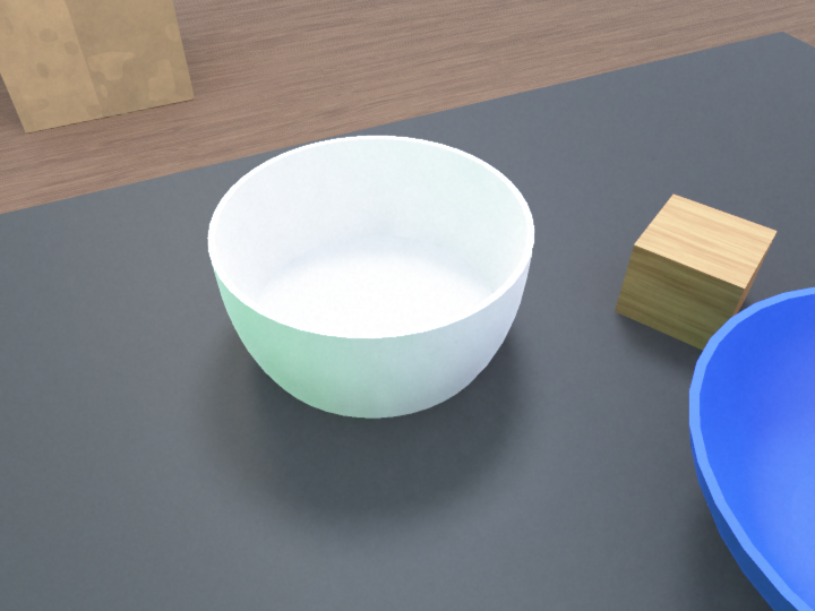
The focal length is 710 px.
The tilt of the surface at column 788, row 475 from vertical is 83°.
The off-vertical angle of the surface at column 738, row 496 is 50°.
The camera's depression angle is 44°.
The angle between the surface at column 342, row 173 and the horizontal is 87°.
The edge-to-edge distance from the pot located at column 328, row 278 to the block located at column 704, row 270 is 4.5 cm.
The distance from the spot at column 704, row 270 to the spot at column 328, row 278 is 15.8 cm.
